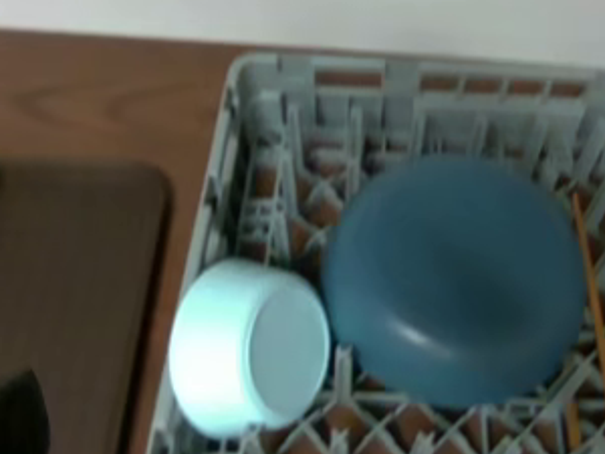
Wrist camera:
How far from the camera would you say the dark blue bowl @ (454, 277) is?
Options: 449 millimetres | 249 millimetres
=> 449 millimetres
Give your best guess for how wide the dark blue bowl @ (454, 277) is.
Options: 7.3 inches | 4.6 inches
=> 7.3 inches
